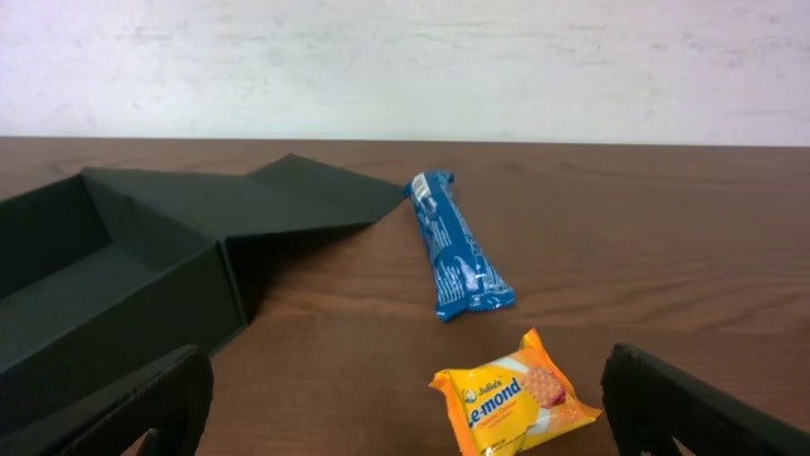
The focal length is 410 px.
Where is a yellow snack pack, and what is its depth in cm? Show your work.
Position in the image: (515, 405)
Edge pixels: (452, 426), (563, 375)
Size in pixels = √((563 - 452)² + (426 - 375)²) = 122 px
Real size ≈ 7.5 cm
Distance from the camera = focal length × real size / size in pixels = 410 × 7.5 / 122 = 25.2 cm
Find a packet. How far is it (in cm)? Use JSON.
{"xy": [471, 286], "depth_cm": 30.0}
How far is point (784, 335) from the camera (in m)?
0.295
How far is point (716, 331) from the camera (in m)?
0.298
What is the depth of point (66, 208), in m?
0.349
